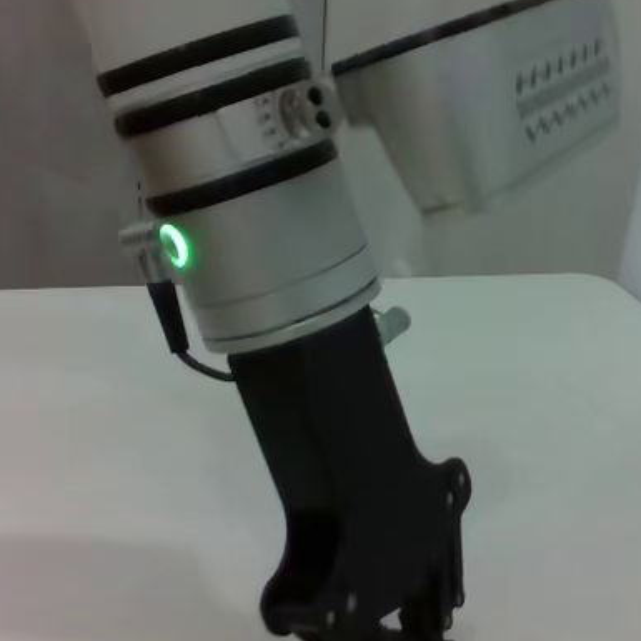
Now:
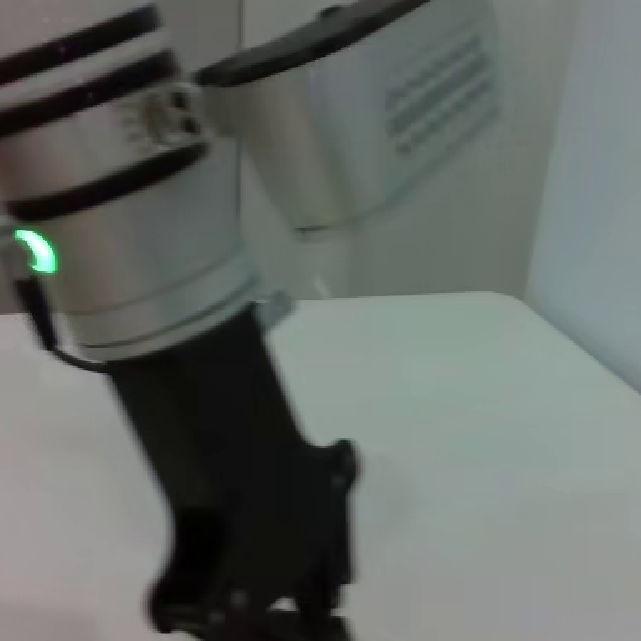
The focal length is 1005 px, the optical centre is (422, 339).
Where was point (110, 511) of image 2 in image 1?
[216, 477]
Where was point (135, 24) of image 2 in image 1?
moved
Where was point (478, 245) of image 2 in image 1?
[569, 226]
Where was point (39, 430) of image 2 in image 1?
[146, 395]
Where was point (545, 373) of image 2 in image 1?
out of view
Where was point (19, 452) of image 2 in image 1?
[127, 416]
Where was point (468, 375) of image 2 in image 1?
[565, 356]
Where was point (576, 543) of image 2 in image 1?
out of view
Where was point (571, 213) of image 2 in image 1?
out of view
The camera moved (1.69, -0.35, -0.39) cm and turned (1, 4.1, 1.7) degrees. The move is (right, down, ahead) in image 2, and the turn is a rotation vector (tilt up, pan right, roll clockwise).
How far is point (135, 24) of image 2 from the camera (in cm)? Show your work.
Match in image 1: it moved, so can't triangulate
Estimated depth ≈ 24.6 cm
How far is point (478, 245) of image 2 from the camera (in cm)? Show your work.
Match in image 1: (569, 226)
Lens distortion: small
Without the rotation = (569, 226) rotated by (-1, -4.1, -1.7) degrees = (493, 241)
Shift in x = 493 - 478 = 15 px
Pixels from centre = 493 - 422 = 71 px
Depth = (focal length * move right - pixels from centre * move ahead) / shift = (1005 * 1.69 - 71 * (-0.39)) / 15 = (1698.45 - (-27.69)) / 15 = 1726.14 / 15 = 115.1 cm
